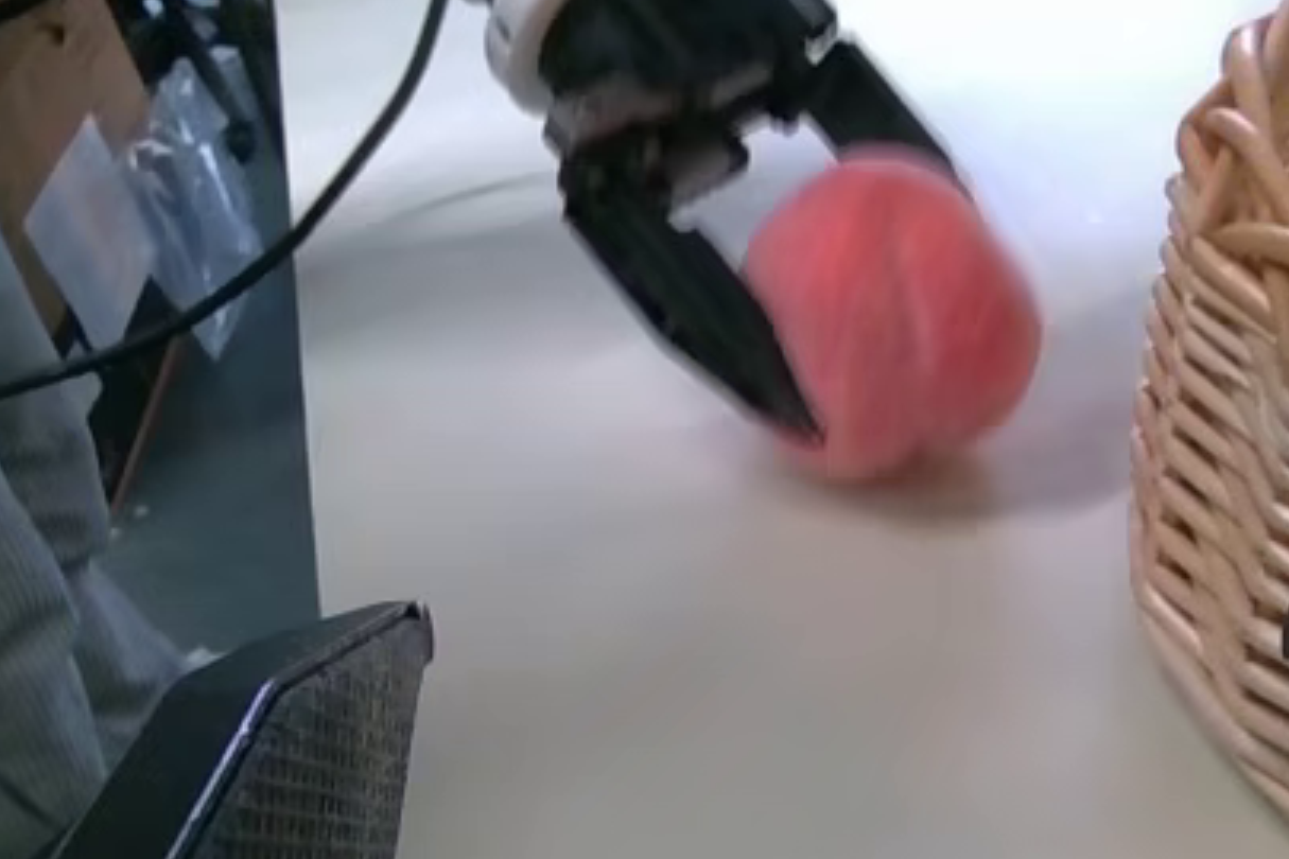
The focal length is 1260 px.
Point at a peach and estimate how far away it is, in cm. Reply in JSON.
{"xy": [895, 313], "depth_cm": 24.7}
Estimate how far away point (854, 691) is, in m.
0.245
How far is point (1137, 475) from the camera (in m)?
0.236
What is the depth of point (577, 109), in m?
0.255
